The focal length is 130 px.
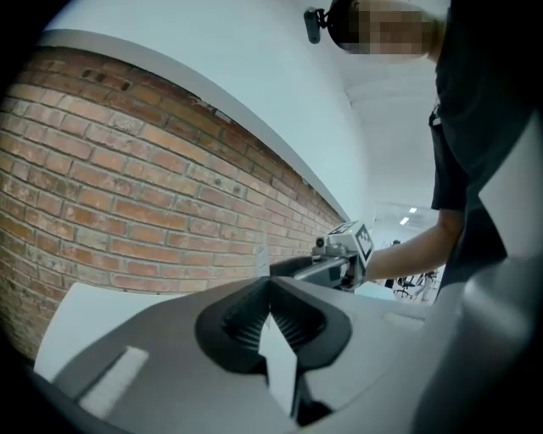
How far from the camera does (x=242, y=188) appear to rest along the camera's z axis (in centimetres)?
51.3

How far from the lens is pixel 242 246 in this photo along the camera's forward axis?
554 millimetres

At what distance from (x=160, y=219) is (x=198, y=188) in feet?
0.524

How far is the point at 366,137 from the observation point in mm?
1883

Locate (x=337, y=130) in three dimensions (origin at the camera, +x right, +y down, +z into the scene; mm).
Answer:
(521, -669, 820)

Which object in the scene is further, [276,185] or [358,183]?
[358,183]

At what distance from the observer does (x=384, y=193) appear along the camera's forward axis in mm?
2180

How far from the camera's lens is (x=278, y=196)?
2.201 ft

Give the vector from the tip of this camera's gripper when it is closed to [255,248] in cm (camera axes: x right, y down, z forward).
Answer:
(-8.0, 10.6, 50.2)

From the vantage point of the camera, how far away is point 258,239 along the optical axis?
0.616 metres

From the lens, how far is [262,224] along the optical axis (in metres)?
0.620

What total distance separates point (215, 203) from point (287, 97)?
1.721 ft

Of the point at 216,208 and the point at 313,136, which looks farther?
the point at 313,136

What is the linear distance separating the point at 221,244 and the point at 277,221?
32.0cm

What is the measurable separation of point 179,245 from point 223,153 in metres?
0.362

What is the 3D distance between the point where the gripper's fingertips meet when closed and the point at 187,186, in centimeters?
40.8

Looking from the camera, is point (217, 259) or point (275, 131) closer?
point (275, 131)

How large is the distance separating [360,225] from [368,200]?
3.086 meters

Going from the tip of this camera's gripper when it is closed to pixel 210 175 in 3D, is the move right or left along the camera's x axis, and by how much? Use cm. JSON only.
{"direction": "left", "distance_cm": 21.8}

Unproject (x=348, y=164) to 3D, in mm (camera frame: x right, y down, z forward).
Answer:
(760, -506, 1086)

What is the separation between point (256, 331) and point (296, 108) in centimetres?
69.8

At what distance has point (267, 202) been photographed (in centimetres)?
62.2

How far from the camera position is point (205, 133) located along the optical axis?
0.371m

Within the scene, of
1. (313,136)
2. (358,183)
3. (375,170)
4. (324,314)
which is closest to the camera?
(324,314)

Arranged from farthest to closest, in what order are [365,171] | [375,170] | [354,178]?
[375,170] > [365,171] > [354,178]

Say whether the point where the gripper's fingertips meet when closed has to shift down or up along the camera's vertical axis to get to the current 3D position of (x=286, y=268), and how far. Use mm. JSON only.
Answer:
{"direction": "down", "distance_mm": 37}

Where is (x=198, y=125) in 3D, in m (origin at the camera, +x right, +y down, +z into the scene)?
(-0.246, -0.309, 0.346)
